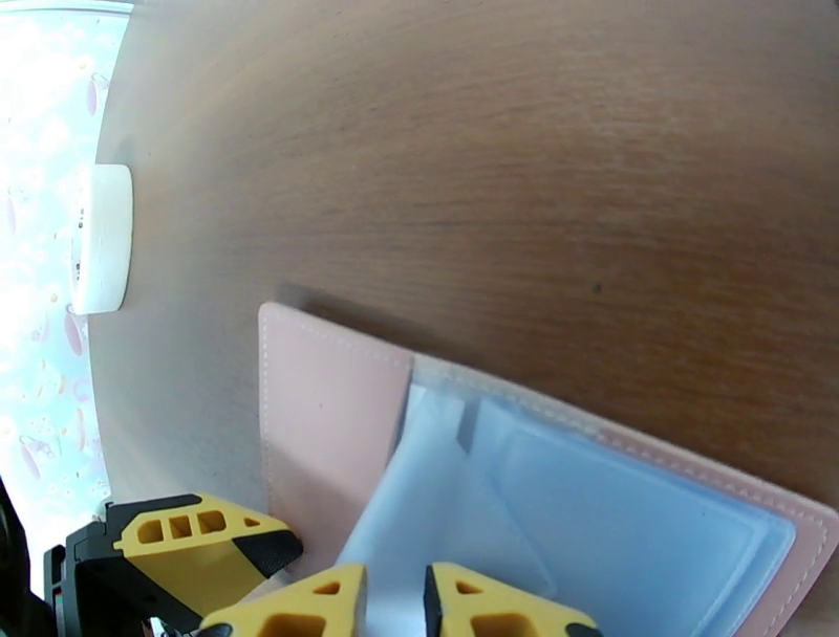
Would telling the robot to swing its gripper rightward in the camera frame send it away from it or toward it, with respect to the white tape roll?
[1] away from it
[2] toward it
[1]
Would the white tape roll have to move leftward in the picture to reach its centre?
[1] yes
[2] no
[2]
